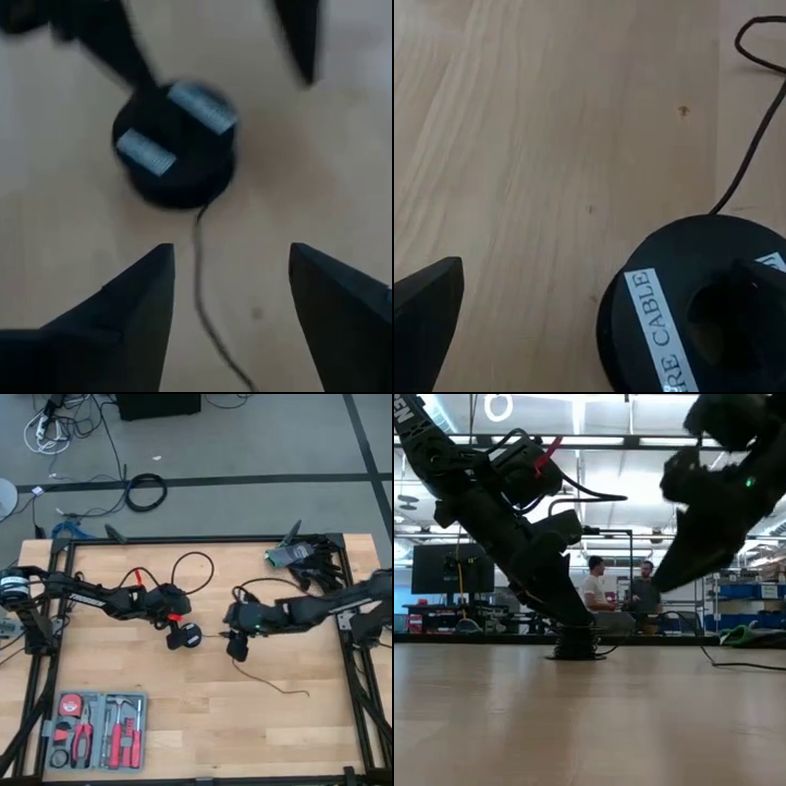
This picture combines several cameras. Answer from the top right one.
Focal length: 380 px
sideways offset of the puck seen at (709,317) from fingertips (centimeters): right: 3.1
